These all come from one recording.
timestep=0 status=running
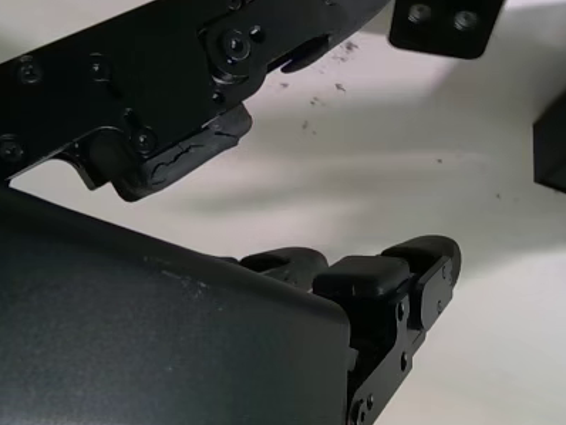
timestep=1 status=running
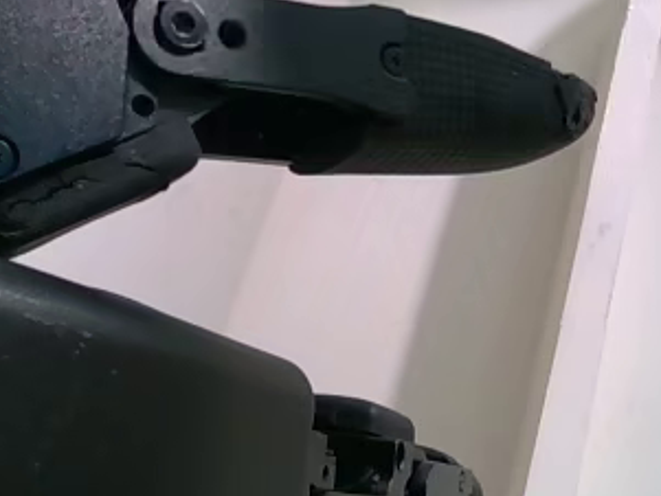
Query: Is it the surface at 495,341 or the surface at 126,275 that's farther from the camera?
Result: It's the surface at 495,341.
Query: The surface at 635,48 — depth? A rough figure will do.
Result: I'd say 30 inches.
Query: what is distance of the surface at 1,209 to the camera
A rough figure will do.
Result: Approximately 3 inches.
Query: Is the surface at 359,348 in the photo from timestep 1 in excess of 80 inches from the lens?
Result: nope
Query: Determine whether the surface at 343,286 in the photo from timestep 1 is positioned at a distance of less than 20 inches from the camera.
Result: nope
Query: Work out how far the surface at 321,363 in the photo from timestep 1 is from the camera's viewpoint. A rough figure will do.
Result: It's about 33 inches away.
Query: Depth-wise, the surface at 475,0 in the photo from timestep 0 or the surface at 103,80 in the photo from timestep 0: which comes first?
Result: The surface at 103,80 in the photo from timestep 0 is nearer the lens.
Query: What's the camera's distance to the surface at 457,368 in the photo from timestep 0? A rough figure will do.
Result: The surface at 457,368 in the photo from timestep 0 sits about 25 inches away.
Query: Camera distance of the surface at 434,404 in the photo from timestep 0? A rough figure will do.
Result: Approximately 31 inches.
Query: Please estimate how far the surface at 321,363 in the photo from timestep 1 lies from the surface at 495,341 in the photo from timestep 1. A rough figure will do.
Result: Roughly 6 inches in a straight line.
